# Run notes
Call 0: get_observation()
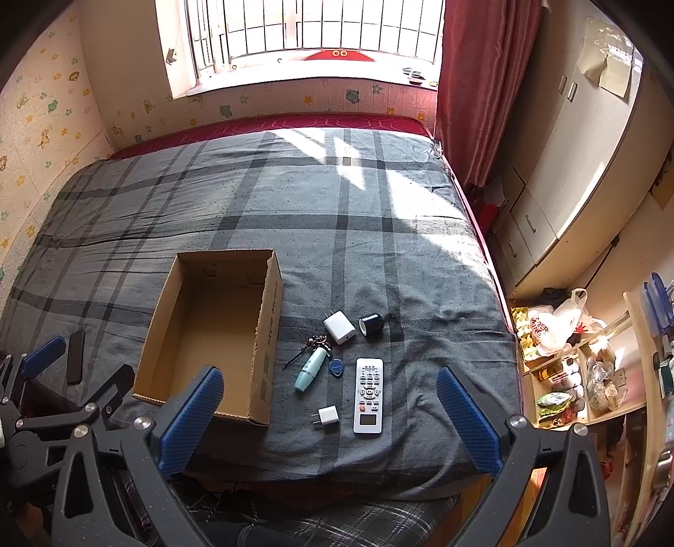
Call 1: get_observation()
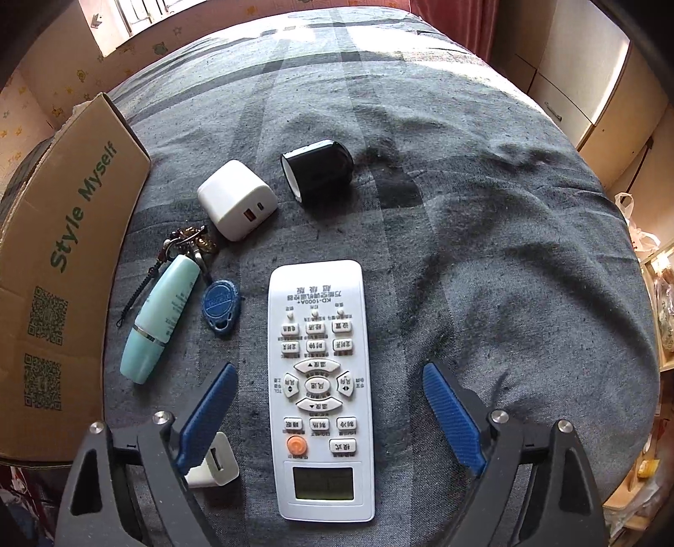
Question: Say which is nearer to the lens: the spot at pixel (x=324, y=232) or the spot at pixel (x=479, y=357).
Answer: spot at pixel (x=479, y=357)

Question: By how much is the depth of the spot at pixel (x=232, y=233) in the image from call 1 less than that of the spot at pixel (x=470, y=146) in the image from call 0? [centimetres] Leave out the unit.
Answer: 86.7

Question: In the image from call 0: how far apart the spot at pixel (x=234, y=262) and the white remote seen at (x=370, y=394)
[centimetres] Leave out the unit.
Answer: 35.6

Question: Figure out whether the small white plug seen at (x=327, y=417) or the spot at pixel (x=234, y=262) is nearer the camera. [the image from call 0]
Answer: small white plug seen at (x=327, y=417)

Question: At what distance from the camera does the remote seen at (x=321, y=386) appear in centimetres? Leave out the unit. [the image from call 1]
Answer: 11.0

